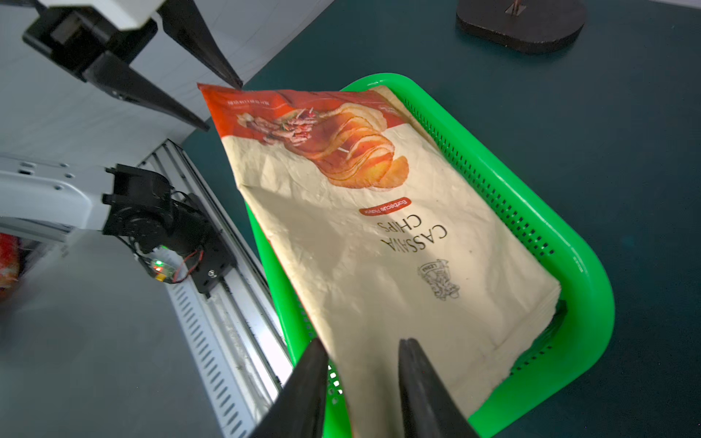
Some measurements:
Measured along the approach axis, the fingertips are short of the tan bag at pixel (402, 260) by seventy-three millimetres.
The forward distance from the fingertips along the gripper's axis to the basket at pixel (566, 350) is sixty-four millimetres.
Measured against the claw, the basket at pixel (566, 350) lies right.
